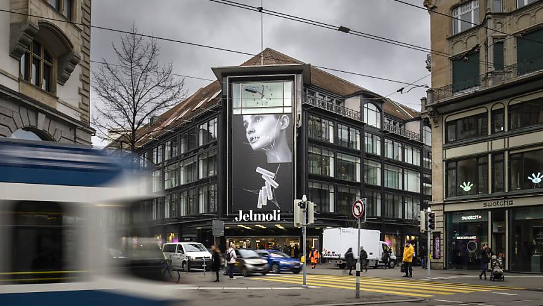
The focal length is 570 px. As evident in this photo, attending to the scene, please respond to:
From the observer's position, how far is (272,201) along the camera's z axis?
5155 cm

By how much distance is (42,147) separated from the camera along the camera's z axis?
901 cm

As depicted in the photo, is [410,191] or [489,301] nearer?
[489,301]

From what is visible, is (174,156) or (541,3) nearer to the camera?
(541,3)

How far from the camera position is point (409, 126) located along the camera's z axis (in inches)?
2746

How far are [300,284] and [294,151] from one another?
2982 centimetres

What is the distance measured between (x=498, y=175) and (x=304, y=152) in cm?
2183

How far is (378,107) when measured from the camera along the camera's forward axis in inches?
2481

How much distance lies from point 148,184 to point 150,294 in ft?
6.25

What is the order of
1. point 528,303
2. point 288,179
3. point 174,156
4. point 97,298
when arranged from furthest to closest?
point 174,156 > point 288,179 > point 528,303 > point 97,298

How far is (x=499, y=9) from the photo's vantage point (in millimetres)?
32867

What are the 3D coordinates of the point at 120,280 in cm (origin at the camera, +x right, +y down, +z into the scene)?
(-243, 204, 906)

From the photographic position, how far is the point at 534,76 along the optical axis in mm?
30141

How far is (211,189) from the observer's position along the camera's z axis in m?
53.6

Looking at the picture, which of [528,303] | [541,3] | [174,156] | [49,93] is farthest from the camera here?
[174,156]

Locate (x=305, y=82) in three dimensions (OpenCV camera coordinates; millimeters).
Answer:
(3126, -6571, 53448)

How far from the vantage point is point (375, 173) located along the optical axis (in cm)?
6202

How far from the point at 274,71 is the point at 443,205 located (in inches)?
873

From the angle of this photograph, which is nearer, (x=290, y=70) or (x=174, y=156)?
(x=290, y=70)

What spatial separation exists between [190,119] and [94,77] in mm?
34212

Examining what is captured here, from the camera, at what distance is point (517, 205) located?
3133 cm

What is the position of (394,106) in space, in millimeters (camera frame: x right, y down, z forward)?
(15158, -5736, 71357)

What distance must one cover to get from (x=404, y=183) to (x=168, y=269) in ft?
196
